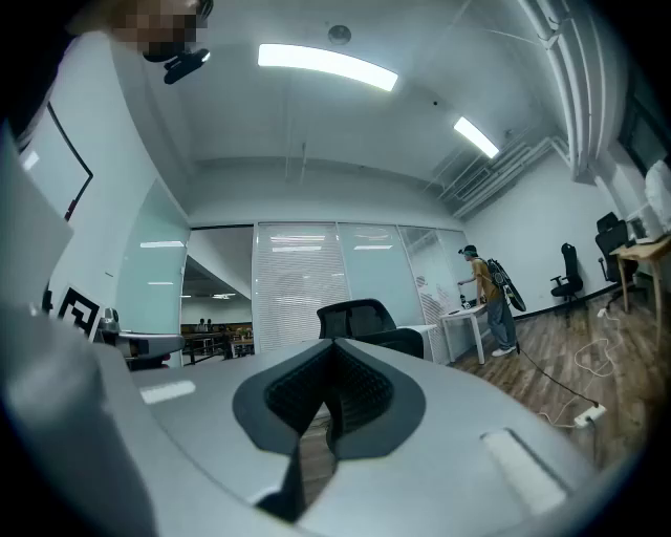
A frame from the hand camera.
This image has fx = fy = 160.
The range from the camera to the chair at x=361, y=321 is 58 cm.
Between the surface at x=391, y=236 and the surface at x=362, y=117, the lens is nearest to the surface at x=362, y=117.
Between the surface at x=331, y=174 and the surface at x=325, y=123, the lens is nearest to the surface at x=325, y=123.
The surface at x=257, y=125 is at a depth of 152 cm.
